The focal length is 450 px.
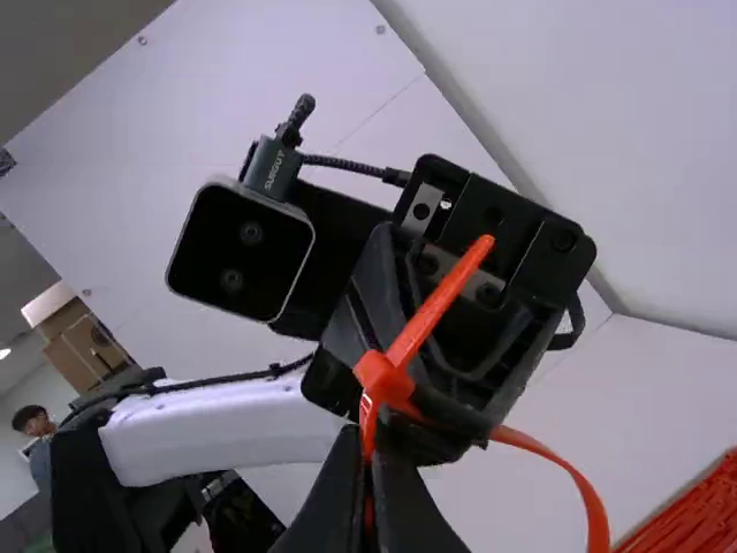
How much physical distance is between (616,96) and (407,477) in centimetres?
60.9

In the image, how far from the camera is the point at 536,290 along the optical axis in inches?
5.76

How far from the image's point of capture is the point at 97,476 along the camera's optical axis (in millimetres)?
294

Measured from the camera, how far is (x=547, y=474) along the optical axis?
2.173 feet

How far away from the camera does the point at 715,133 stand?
460 millimetres

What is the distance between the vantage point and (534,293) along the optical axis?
0.479ft

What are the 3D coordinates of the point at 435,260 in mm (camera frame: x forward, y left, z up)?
(144, -21, 7)

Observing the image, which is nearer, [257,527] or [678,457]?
[678,457]

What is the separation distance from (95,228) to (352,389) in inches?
33.02

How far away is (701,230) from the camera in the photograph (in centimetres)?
56.9

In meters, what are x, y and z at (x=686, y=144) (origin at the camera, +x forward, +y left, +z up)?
(0.498, -0.353, 0.153)

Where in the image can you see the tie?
[380,370]

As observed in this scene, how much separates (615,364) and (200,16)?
0.961 meters

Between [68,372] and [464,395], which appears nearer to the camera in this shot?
[464,395]

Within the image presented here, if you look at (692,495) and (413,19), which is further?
(413,19)

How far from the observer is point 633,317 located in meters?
0.883

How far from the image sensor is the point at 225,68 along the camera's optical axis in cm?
82.4

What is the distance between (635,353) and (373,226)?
746mm
